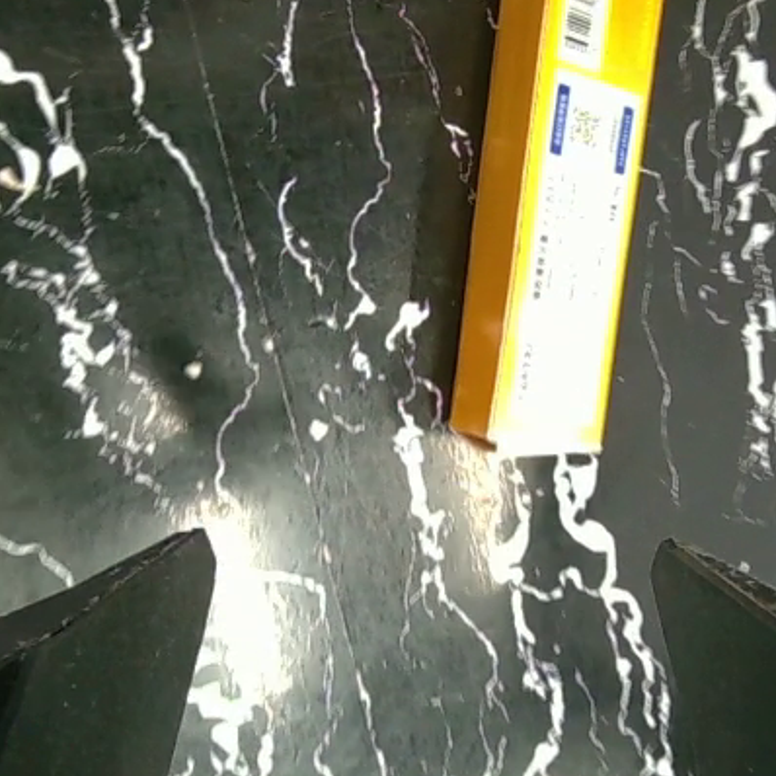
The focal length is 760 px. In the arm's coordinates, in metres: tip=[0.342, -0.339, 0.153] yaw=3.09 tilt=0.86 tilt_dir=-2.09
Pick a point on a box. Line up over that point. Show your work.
Box: pixel (576, 45)
Where the gripper would land: (259, 470)
Offset right in the picture ≈ 0.099 m
Offset up in the picture ≈ 0.148 m
Picture right, in the arm's axes = (cos(yaw), sin(yaw)) = (cos(3.09), sin(3.09)) = (-0.999, 0.052)
Picture up, in the arm's axes = (-sin(yaw), cos(yaw)) = (-0.052, -0.999)
Move = offset right · picture right + offset up · picture up = 0.099 · (-0.999, 0.052) + 0.148 · (-0.052, -0.999) = (-0.107, -0.143) m
Target = tip + move = (0.342, -0.339) + (-0.107, -0.143) = (0.235, -0.482) m
Distance to move = √((-0.107)² + (-0.143)²) = 0.179 m
Lined up before moving (within 0.02 m)? 0.179 ≥ 0.02, so no
